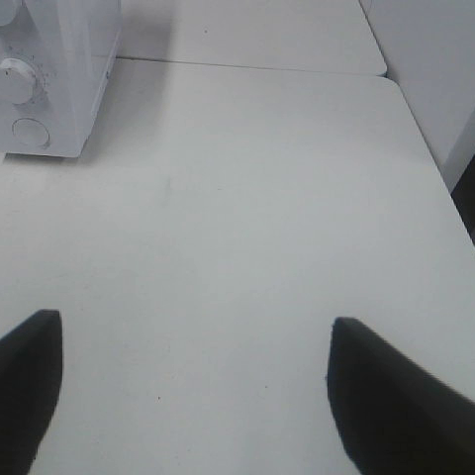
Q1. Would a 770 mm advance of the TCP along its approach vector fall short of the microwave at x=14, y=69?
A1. No

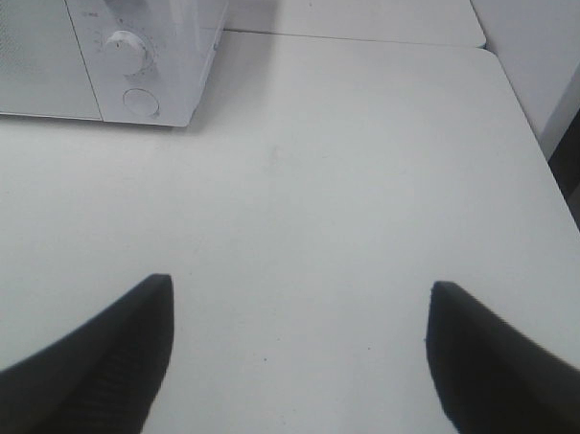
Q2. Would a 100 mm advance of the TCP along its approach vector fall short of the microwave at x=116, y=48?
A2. Yes

